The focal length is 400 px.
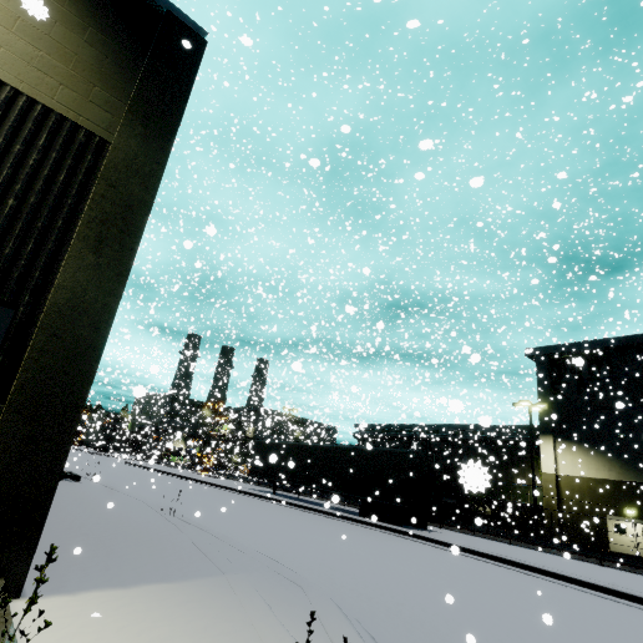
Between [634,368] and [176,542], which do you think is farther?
[634,368]

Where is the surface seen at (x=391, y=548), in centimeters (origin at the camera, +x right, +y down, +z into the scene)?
(231, 768, 1356)

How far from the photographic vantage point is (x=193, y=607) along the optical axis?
4.17 meters

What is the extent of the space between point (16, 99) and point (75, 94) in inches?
27.6

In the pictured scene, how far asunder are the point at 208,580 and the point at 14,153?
5818 millimetres

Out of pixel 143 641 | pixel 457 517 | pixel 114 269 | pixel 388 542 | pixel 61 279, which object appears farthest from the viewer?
pixel 457 517

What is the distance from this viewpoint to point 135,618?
3602 millimetres

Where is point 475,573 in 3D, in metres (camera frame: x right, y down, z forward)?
(4.29, 7.14, 11.53)

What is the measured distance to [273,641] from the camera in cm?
364

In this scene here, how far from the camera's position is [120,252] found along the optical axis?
4.75 meters

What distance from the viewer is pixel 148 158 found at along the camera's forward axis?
5237 mm

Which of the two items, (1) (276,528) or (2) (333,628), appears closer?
(2) (333,628)

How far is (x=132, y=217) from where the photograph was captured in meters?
4.93

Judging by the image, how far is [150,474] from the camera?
31.5 metres

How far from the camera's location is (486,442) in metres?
47.2

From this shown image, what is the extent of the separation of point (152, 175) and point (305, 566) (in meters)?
8.14

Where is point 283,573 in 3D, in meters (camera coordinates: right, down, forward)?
(-0.62, 3.97, 6.19)

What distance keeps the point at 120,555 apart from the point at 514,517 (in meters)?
37.2

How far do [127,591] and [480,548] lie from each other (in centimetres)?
1513

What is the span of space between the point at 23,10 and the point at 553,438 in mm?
39932

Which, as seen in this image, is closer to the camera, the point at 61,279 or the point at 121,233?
the point at 61,279

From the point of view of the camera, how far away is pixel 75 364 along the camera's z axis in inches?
165

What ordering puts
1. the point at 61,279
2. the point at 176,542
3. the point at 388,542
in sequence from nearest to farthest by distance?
the point at 61,279
the point at 176,542
the point at 388,542
